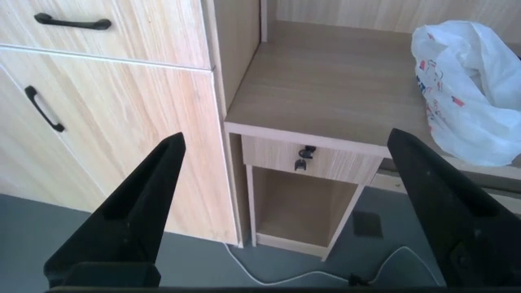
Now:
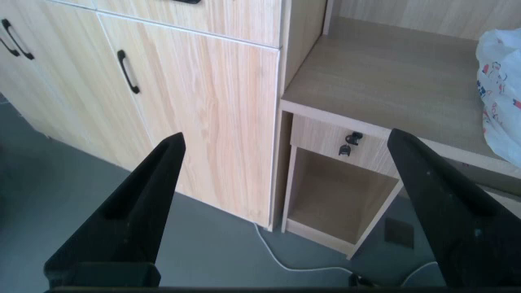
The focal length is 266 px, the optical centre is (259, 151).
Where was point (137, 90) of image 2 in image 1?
[60, 128]
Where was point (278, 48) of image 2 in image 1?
[210, 69]
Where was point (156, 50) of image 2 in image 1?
[72, 82]
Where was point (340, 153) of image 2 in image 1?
[296, 167]
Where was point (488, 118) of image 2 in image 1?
[431, 114]
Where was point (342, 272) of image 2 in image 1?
[320, 275]
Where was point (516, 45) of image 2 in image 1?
[447, 42]
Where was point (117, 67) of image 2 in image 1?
[29, 105]
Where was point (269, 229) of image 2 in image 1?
[240, 246]
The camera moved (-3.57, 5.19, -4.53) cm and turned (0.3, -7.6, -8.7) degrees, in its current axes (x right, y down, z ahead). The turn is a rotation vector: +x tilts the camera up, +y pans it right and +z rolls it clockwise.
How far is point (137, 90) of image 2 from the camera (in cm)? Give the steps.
In image 1: (60, 128)
Lens distortion: small
Without the rotation = (60, 128) rotated by (-0.3, 7.6, 8.7) degrees = (115, 106)
Disparity in x = 115 - 137 = -22 px
Pixels from centre = 115 - 259 = -144 px
Depth = (focal length * move right - pixels from centre * move ahead) / disparity = (266 * (-3.57) - (-144) * (-4.53)) / (-22) = (-949.62 - 652.32) / (-22) = -1601.94 / (-22) = 72.8 cm
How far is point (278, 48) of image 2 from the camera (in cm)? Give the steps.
In image 1: (210, 69)
Lens distortion: small
Without the rotation = (210, 69) rotated by (-0.3, 7.6, 8.7) degrees = (258, 68)
Disparity in x = 258 - 278 = -20 px
Pixels from centre = 258 - 259 = -1 px
Depth = (focal length * move right - pixels from centre * move ahead) / disparity = (266 * (-3.57) - (-1) * (-4.53)) / (-20) = (-949.62 - 4.53) / (-20) = -954.15 / (-20) = 47.7 cm
